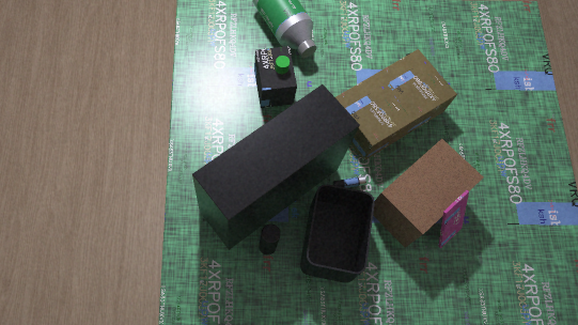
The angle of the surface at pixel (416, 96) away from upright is 90 deg.
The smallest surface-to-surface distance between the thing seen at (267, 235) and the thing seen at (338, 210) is 4 cm.
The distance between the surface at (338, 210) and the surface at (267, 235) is 15 cm.
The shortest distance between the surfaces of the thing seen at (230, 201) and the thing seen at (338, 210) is 2 cm.
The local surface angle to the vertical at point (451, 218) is 21 deg.
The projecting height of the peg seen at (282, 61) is 2 cm.
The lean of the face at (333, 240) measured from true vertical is 90 deg.
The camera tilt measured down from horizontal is 68 deg.
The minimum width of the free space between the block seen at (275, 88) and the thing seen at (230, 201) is 6 cm.
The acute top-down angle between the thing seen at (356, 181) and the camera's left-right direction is 12 deg.
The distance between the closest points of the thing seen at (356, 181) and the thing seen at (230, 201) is 1 cm.
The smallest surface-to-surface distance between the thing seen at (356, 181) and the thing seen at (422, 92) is 3 cm.
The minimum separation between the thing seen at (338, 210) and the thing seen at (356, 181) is 2 cm.
